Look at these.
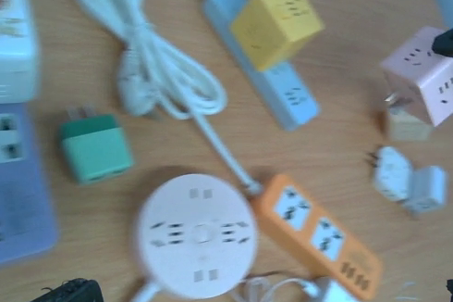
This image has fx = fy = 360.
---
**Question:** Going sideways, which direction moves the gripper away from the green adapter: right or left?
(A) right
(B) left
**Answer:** A

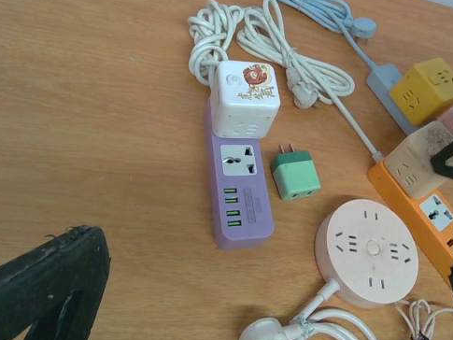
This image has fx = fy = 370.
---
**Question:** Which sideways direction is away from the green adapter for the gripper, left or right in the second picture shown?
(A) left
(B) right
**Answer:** A

